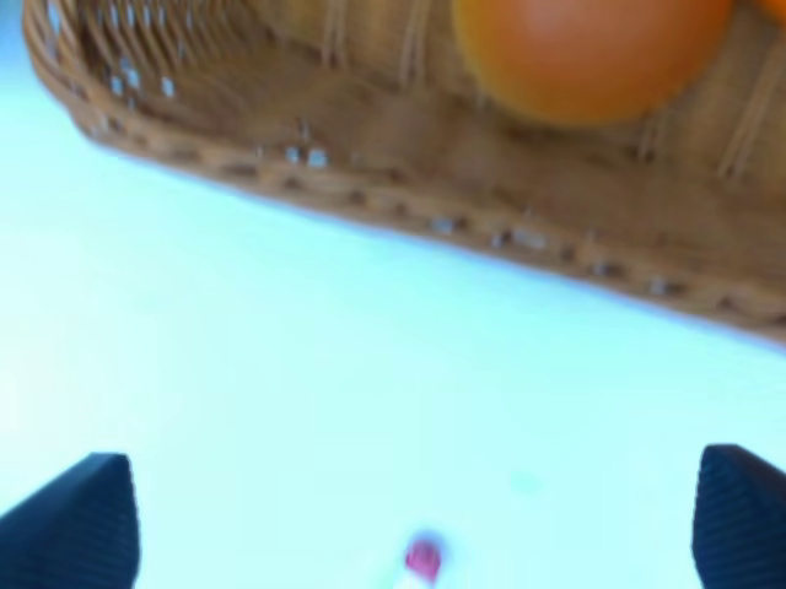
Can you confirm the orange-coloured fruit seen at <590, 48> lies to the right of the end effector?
yes

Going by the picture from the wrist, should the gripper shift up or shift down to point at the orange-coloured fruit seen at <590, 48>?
up

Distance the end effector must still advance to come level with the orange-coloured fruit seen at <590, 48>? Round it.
4 inches

